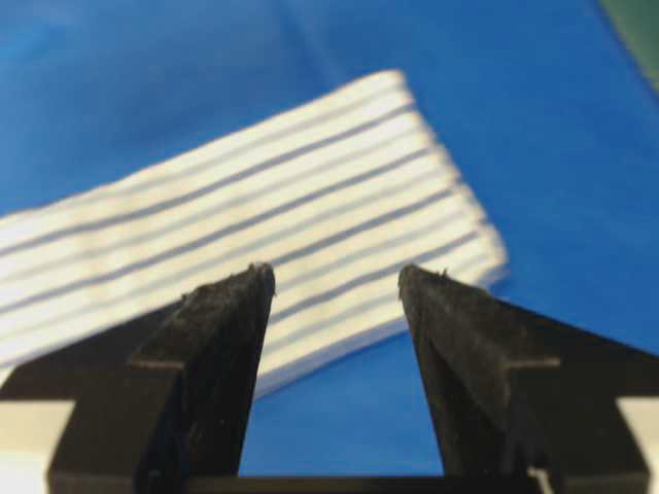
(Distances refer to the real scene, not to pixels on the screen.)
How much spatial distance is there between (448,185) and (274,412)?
0.148m

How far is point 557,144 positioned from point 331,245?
0.140 metres

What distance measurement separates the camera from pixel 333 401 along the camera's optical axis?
320 mm

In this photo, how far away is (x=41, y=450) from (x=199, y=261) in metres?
0.272

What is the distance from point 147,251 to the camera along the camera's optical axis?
34.0 centimetres

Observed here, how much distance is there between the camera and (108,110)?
37.6cm

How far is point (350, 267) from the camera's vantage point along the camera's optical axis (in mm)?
341

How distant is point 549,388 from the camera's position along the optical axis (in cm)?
8.2

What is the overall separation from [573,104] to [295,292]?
193 millimetres

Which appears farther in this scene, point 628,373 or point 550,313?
point 550,313

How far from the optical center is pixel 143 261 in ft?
1.108

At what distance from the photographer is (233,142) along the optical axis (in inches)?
14.39

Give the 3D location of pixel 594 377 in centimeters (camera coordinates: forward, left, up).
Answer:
(8.4, -3.4, -1.5)

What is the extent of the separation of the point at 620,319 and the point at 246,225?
0.196 meters

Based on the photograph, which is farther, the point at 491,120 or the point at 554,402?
the point at 491,120

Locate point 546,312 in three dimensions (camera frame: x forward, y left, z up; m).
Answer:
(0.339, -0.112, -0.028)

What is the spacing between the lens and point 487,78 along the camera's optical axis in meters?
0.385

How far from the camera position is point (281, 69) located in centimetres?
38.8

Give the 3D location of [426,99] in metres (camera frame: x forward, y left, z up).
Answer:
(0.380, -0.058, 0.089)

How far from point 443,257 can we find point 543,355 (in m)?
0.252

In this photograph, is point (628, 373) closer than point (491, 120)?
Yes
